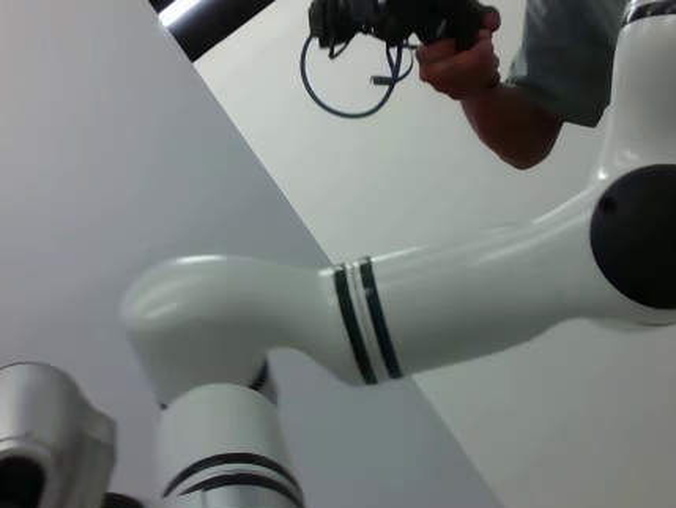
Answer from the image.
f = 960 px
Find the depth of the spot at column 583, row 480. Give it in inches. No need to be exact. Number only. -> 100
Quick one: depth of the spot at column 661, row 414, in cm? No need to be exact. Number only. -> 256
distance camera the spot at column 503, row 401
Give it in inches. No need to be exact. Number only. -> 103
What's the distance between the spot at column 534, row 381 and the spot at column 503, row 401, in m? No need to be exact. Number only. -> 0.10
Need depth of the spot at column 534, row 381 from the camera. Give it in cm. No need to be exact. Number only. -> 261
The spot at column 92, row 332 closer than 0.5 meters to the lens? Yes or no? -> no
